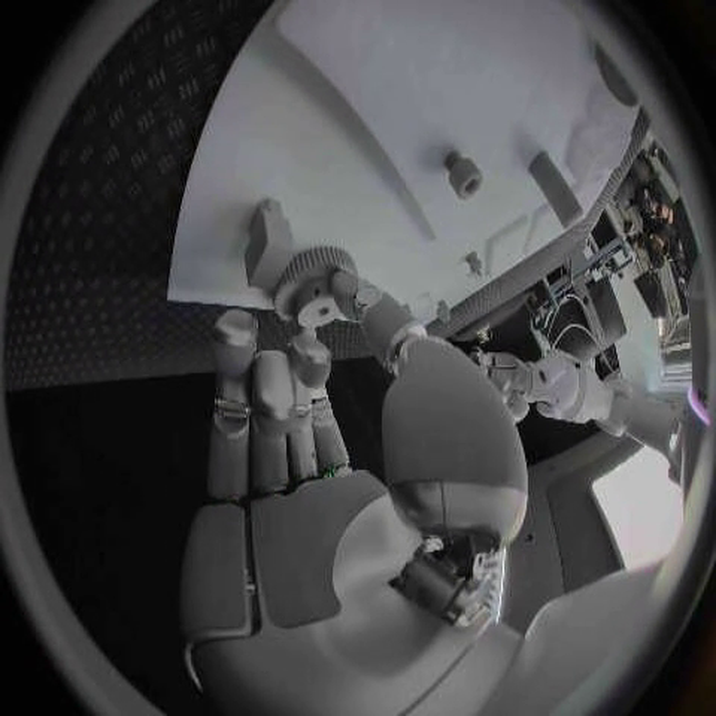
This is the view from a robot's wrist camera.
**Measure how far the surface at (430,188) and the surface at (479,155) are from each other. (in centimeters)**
Roughly 3.0cm in a straight line.

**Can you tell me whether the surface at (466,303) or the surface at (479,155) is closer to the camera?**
The surface at (479,155) is in front.

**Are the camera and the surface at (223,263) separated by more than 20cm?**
no

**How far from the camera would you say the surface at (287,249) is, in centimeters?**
6.7cm from the camera.

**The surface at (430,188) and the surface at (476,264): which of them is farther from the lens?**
The surface at (476,264) is further away.

